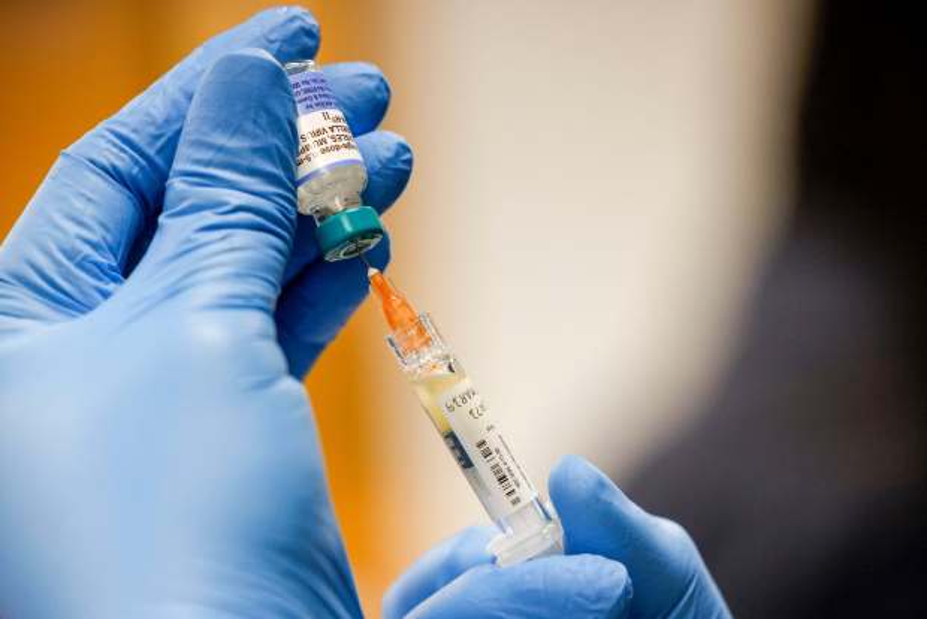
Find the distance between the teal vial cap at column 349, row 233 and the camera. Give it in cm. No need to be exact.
Seen from the camera, the teal vial cap at column 349, row 233 lies at a depth of 28 cm.
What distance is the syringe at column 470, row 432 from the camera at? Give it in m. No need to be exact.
In camera coordinates, the syringe at column 470, row 432 has a depth of 0.28 m.
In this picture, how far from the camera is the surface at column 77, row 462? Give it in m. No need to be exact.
The surface at column 77, row 462 appears at a camera distance of 0.26 m.
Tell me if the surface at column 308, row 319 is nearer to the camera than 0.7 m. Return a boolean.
true
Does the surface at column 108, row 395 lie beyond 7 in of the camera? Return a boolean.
true
